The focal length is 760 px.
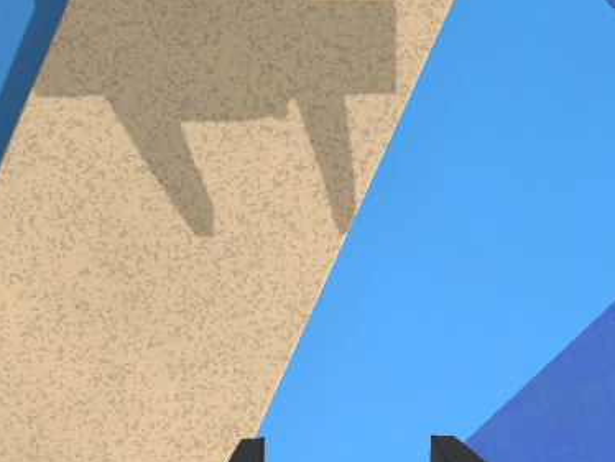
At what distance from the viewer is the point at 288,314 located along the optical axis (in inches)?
9.57

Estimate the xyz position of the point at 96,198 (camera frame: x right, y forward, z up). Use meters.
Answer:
(-0.065, 0.236, 0.010)

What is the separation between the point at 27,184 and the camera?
23.5cm

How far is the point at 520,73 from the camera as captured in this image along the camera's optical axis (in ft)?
0.971

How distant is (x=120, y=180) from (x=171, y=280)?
0.035m

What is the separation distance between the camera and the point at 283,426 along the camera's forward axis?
0.987 feet

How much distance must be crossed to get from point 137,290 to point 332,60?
0.308 feet

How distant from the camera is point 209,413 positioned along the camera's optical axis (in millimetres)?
244

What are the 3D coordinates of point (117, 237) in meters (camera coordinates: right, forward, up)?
(-0.059, 0.238, -0.002)

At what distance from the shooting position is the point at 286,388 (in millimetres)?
300

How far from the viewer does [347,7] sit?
23.7 cm

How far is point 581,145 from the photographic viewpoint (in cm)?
30.0

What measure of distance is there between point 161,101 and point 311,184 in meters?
0.052

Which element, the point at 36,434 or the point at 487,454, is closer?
the point at 36,434

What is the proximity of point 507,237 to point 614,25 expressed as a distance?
0.091 m
